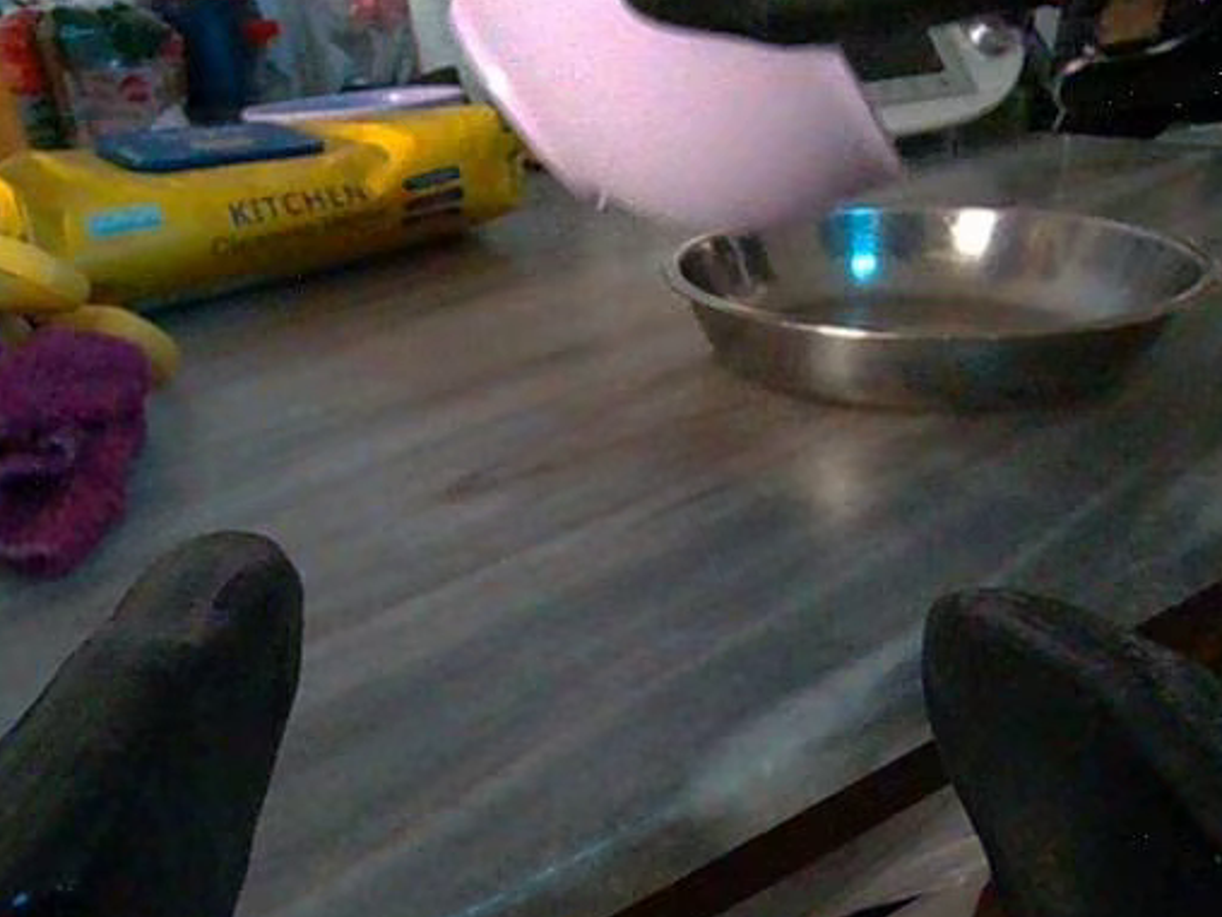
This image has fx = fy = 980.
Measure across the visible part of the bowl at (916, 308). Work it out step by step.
Physical size ≈ 12.3 cm
Edge pixels: (693, 308), (1179, 308)
Size in the image = 1179 - 693 = 486 px
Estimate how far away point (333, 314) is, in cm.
39.0
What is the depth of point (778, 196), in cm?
20.5
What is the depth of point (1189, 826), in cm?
6.3
